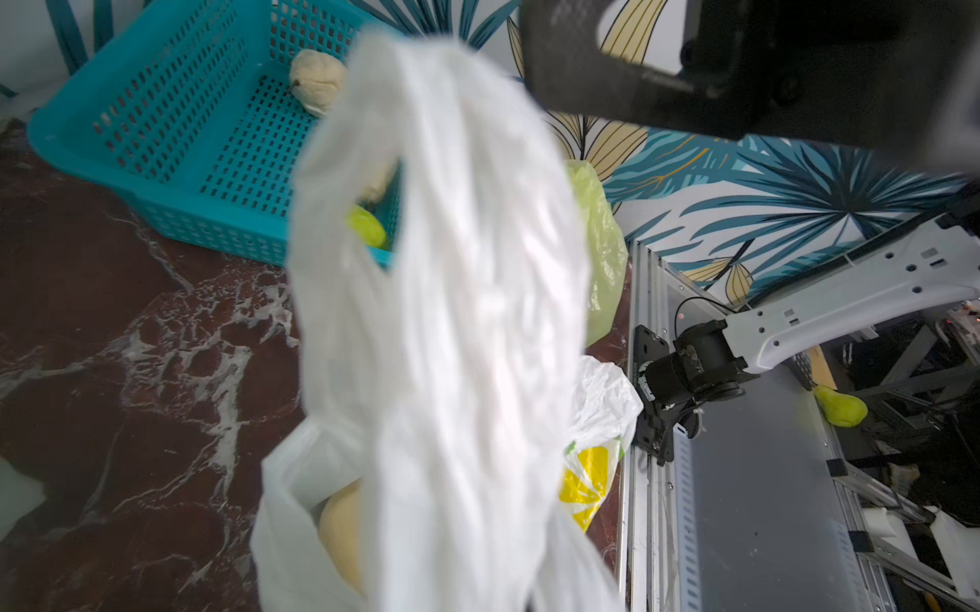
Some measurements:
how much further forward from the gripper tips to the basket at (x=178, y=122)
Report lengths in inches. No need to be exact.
12 in

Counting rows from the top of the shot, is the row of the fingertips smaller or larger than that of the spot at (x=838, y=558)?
smaller

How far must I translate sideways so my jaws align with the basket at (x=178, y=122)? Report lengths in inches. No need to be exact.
left 12 in

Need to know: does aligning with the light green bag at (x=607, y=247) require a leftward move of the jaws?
no

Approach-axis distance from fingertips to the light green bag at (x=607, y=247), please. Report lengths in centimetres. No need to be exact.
28 cm

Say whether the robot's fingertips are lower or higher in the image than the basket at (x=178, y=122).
lower

